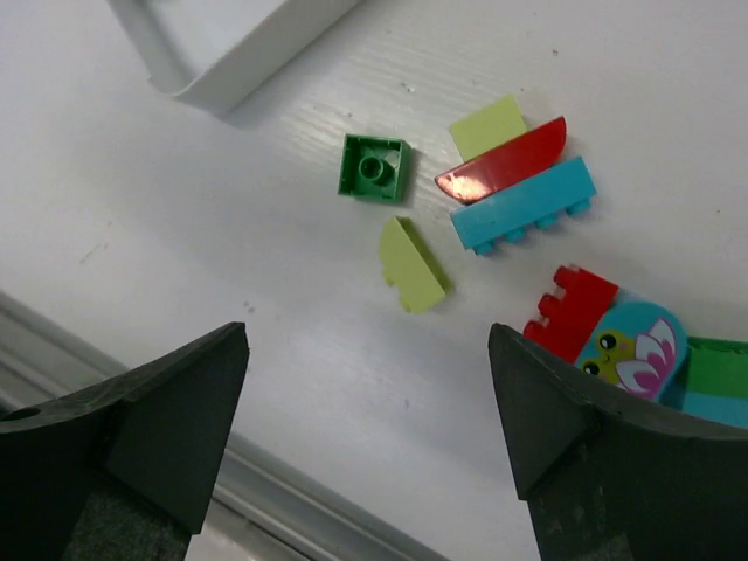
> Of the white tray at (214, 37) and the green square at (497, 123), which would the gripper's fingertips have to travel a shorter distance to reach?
the green square
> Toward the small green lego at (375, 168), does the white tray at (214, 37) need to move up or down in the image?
down
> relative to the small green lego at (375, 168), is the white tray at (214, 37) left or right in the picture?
left
